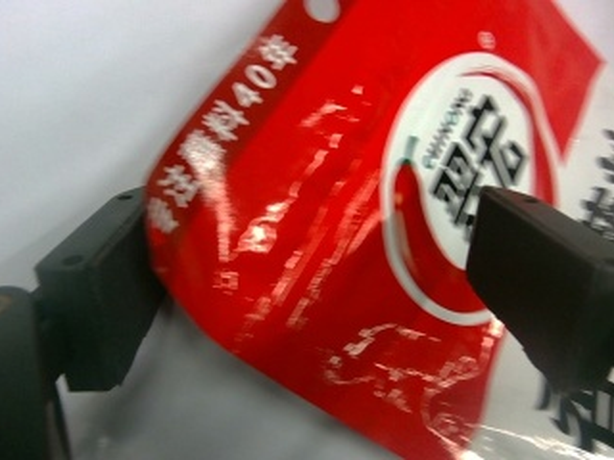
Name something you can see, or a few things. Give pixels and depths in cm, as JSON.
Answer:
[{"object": "red packet", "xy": [350, 209], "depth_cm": 10.2}]

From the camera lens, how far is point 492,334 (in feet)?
0.378

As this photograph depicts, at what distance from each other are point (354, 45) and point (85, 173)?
0.242ft

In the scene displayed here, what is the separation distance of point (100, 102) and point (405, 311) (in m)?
0.095

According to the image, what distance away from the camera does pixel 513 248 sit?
89mm

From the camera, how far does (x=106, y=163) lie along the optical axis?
0.103 meters

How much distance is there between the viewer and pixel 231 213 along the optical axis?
8.7 centimetres

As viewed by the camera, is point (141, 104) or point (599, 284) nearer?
point (599, 284)

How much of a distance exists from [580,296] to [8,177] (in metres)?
0.122

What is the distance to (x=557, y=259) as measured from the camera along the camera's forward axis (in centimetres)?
7.7

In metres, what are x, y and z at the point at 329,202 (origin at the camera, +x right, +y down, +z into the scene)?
(0.005, -0.007, 0.099)

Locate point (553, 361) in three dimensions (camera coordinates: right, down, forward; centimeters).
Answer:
(4.6, 2.5, 7.9)

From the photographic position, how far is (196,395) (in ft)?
0.305

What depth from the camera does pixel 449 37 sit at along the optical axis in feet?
0.402

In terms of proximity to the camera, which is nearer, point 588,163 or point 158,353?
point 158,353

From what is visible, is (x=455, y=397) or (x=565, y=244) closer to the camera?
(x=565, y=244)

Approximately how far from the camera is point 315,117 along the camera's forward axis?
0.324 feet

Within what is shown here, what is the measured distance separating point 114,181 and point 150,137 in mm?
15
